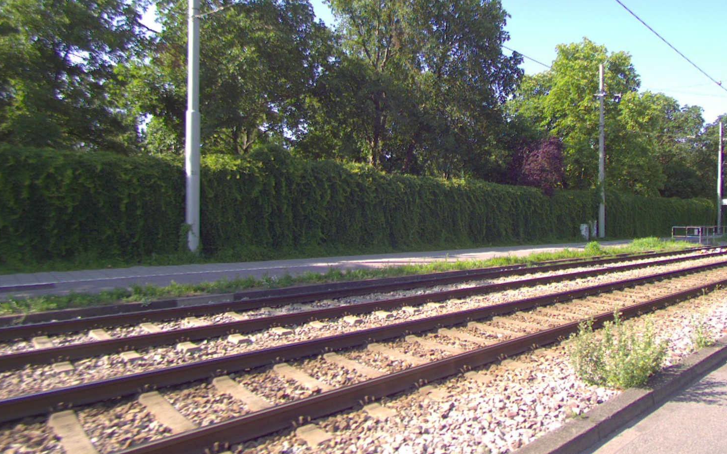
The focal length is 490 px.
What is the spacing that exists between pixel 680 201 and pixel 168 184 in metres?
40.2

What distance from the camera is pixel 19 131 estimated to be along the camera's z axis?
49.3 ft

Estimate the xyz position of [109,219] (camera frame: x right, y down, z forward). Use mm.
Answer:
(-6290, -187, 12555)

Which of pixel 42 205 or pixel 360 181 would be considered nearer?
pixel 42 205

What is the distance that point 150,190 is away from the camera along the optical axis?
43.1 ft

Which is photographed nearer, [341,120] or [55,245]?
[55,245]

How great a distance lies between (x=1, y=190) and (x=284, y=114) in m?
16.6

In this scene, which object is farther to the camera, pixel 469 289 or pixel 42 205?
pixel 42 205

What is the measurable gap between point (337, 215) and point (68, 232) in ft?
25.5

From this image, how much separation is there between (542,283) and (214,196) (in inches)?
362

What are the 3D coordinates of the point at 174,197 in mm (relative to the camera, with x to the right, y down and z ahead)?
(-5114, -791, 13635)

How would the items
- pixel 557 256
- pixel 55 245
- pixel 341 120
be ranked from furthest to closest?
pixel 341 120
pixel 557 256
pixel 55 245

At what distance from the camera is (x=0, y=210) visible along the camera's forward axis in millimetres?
11197

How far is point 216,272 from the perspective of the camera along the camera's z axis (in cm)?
1161

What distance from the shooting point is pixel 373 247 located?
17414mm

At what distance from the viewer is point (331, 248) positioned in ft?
53.7

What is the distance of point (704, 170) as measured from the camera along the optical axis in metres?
48.4

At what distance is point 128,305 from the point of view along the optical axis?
799 centimetres

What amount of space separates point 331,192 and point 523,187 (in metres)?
12.2

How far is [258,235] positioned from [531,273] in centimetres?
809

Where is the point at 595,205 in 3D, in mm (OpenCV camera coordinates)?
(14181, -1293, 29119)

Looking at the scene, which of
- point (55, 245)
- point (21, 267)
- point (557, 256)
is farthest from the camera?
point (557, 256)

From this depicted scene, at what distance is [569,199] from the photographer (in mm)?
26969
